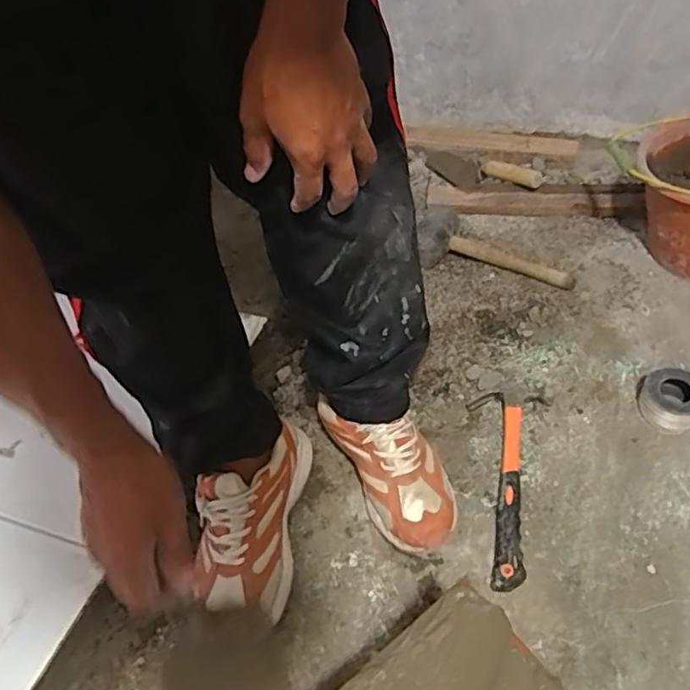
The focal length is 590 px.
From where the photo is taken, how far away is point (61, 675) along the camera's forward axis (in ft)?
2.346

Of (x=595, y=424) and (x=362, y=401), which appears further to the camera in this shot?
(x=595, y=424)

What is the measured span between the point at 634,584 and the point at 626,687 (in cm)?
11.2

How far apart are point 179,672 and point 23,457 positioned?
20.39 inches

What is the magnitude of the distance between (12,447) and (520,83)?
44.59 inches

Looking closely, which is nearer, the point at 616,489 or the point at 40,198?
the point at 40,198

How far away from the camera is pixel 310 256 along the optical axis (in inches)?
24.87

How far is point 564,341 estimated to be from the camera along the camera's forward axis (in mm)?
910

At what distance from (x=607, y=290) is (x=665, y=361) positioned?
0.166m

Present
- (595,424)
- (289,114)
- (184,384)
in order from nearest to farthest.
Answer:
1. (289,114)
2. (184,384)
3. (595,424)

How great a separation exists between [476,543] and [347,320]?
32.3cm

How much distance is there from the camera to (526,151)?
1.229 m

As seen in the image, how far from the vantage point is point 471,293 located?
39.53 inches

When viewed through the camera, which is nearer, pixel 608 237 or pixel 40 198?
pixel 40 198

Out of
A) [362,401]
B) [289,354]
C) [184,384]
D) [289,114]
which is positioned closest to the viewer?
[289,114]

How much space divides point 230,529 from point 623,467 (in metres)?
0.504

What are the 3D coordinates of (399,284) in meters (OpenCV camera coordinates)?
(0.067, -0.070, 0.669)

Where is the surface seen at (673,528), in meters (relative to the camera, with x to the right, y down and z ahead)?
(0.410, 0.227, 0.694)

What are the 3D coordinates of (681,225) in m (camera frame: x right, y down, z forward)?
(0.531, -0.187, 0.863)

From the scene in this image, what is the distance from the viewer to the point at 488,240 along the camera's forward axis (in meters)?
1.097

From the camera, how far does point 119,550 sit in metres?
0.485

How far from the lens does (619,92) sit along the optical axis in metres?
1.183

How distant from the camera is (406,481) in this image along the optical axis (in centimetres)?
72.4
